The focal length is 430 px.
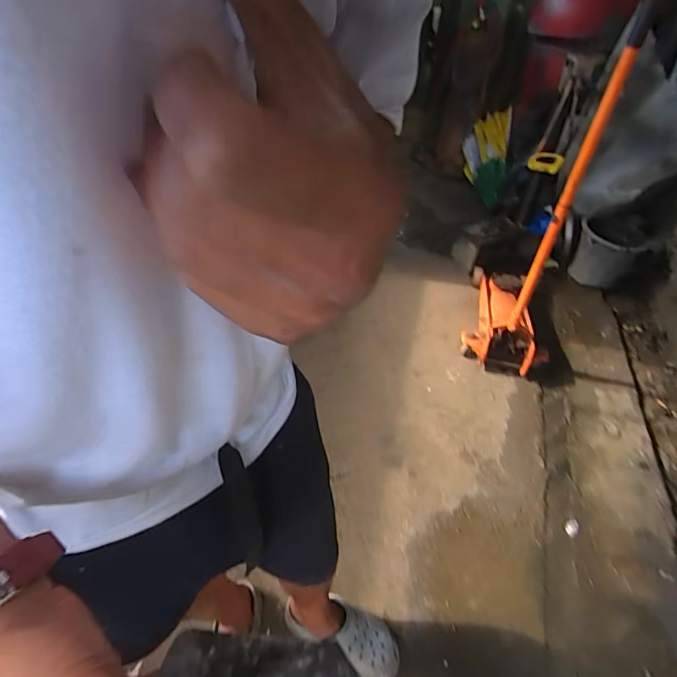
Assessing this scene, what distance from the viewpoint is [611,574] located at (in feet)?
3.899

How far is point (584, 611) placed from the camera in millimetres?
1115

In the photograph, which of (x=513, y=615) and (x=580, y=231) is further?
(x=580, y=231)

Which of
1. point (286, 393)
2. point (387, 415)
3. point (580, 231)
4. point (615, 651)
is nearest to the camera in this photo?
point (286, 393)

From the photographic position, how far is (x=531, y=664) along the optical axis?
40.90 inches

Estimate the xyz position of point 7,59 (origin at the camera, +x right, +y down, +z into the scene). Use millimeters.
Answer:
(-61, -52, 82)

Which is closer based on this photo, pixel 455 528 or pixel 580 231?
pixel 455 528

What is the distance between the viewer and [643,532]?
1297 mm

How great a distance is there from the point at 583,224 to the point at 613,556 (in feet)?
4.623

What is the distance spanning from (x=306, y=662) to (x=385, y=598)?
97.9 cm

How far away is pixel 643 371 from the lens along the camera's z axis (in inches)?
68.47

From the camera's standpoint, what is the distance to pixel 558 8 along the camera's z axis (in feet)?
6.971

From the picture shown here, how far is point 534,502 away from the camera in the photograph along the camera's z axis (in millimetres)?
1332

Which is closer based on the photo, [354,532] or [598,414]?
[354,532]

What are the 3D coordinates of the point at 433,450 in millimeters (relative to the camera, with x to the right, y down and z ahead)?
(323, 379, 1458)

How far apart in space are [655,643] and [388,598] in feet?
2.198

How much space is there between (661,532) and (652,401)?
1.835 feet

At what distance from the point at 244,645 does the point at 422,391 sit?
1.387 meters

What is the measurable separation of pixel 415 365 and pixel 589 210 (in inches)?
49.52

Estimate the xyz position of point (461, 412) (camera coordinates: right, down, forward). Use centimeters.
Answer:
(44.0, 26.6, 154.1)

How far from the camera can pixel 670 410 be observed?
1.619 m

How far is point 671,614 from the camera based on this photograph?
1.126 meters

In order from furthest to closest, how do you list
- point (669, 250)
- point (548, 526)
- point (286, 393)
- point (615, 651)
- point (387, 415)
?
point (669, 250)
point (387, 415)
point (548, 526)
point (615, 651)
point (286, 393)
